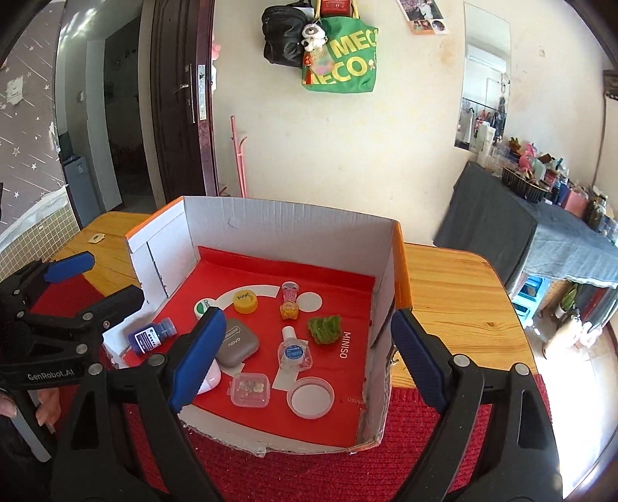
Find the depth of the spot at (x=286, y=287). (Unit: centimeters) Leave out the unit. 28.5
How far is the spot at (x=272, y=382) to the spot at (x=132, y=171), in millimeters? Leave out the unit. 4254
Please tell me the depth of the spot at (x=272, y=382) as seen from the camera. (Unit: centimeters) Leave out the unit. 19.5
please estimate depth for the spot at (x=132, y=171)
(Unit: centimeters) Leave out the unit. 303.2
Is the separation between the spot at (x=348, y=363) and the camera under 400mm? Yes
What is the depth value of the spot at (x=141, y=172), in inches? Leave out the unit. 121.0
